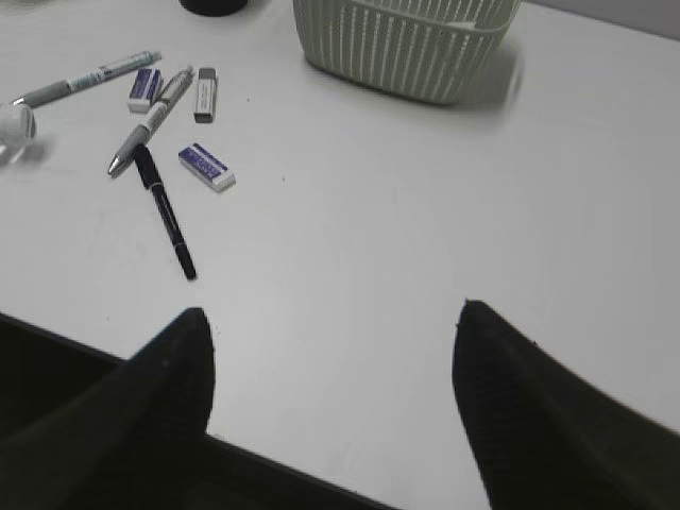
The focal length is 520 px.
Q: Which side of the frame, right or left, holds the blue-and-white eraser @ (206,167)?
A: left
Q: Suppose the planner mirrors the frame horizontally. Which side, left or right, holds the blue-and-white eraser?
A: right
